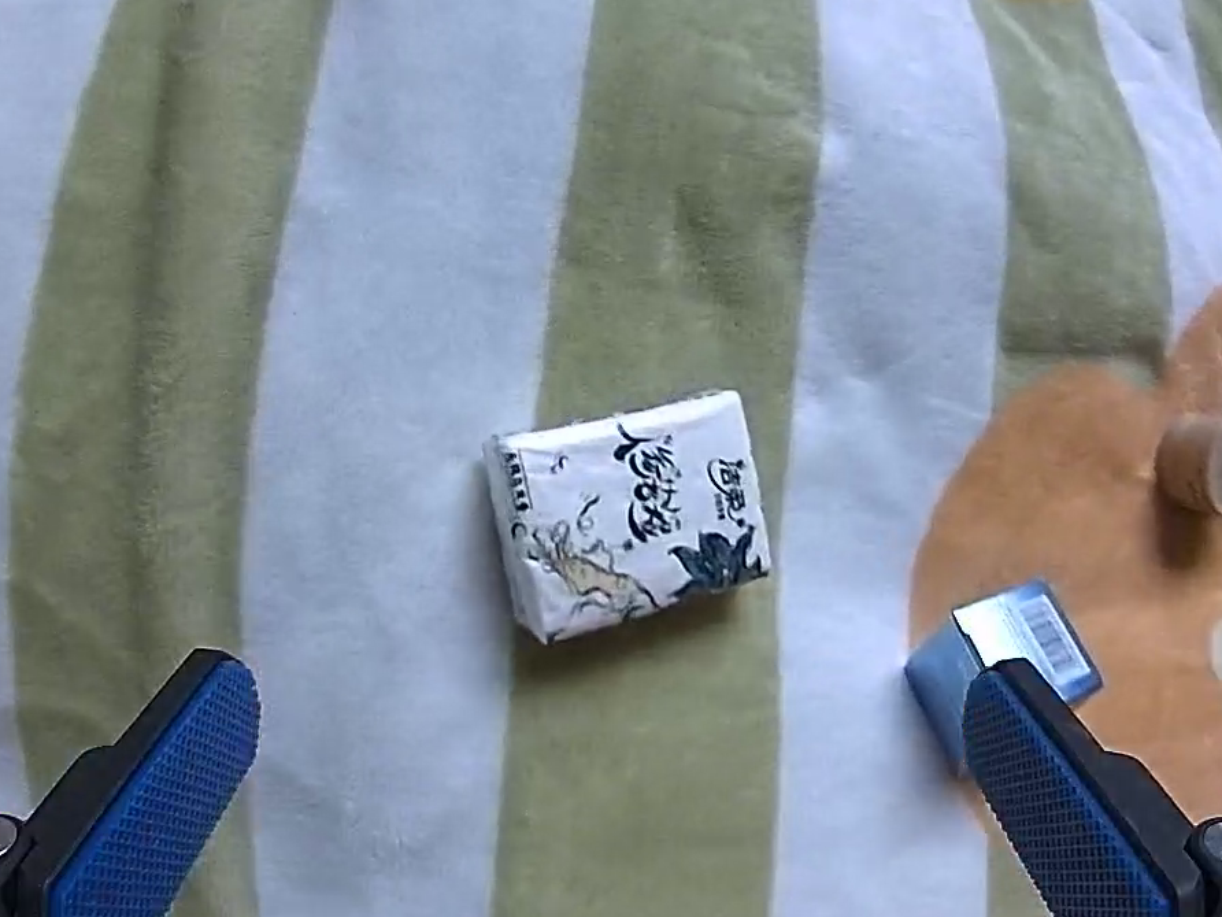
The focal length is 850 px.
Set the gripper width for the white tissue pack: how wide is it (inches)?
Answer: 2.6
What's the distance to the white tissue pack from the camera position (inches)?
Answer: 7.8
